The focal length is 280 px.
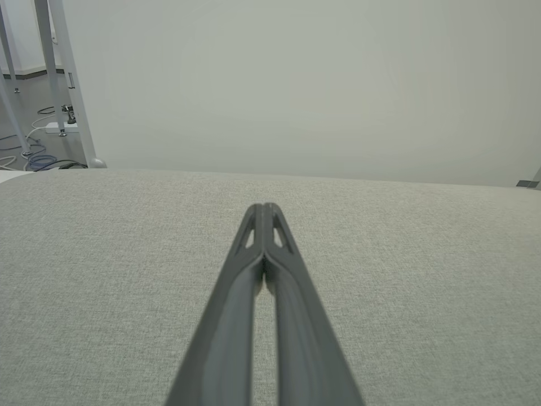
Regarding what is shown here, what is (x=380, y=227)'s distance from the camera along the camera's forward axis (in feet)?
1.184

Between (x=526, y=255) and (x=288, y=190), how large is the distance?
0.311 meters

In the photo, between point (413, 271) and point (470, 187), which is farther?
point (470, 187)

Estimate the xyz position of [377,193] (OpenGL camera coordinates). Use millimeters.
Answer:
(172, 17, -451)

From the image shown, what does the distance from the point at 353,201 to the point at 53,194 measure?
42.8cm

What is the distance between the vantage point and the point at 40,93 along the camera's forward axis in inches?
75.78

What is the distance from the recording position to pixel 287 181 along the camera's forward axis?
1.487 feet

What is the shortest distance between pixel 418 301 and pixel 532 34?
660mm

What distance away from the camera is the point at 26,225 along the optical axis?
0.300 m

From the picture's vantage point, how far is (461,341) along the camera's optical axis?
240mm

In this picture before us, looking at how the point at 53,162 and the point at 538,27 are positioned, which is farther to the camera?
the point at 53,162

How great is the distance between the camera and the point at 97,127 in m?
0.649

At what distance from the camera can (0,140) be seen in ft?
4.214

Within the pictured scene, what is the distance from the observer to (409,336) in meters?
0.239

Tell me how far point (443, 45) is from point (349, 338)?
622 mm

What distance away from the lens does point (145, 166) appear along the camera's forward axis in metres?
0.710

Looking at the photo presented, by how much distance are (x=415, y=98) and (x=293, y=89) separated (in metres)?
0.277

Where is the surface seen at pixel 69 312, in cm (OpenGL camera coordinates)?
(-16.9, -9.2, -21.9)

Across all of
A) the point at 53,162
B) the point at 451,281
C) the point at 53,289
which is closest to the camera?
the point at 53,289

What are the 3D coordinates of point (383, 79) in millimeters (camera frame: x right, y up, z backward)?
(245, 270, -599)

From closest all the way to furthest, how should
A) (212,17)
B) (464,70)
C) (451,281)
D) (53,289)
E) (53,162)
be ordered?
1. (53,289)
2. (451,281)
3. (212,17)
4. (464,70)
5. (53,162)

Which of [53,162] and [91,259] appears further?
[53,162]

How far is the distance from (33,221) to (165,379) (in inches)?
10.18
